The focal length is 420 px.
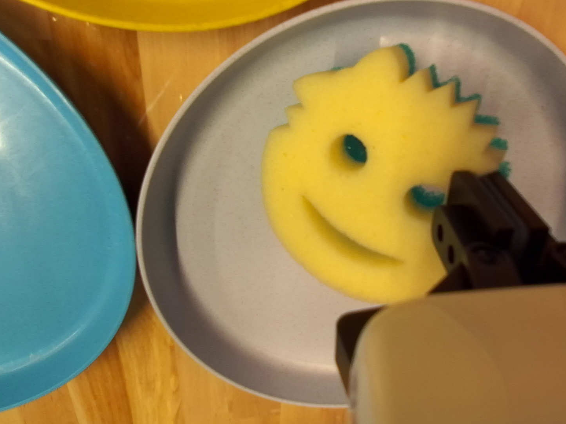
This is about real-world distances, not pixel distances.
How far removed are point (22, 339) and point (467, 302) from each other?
26.6 centimetres

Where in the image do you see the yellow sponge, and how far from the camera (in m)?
(342, 212), 0.169 m

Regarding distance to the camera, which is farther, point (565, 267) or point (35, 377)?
point (35, 377)

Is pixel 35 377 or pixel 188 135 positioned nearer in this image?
pixel 188 135

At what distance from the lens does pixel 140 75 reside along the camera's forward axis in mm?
193

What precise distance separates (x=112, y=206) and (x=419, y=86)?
0.158m

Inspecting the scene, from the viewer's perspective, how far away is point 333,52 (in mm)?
189

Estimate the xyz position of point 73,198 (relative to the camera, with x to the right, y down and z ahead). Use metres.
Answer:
(-0.104, -0.007, 0.215)

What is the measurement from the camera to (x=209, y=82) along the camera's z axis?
6.69 inches

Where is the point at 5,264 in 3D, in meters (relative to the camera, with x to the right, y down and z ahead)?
(-0.147, 0.028, 0.230)

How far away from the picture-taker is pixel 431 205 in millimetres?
164

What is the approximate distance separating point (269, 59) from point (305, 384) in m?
0.208

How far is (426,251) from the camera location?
0.531ft

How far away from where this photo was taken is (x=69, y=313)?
24.9 centimetres

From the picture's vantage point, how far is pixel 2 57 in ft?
0.593

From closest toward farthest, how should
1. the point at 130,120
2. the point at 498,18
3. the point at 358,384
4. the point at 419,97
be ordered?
the point at 358,384, the point at 419,97, the point at 498,18, the point at 130,120

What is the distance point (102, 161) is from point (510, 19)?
184mm

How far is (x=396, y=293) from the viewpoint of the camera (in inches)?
6.78
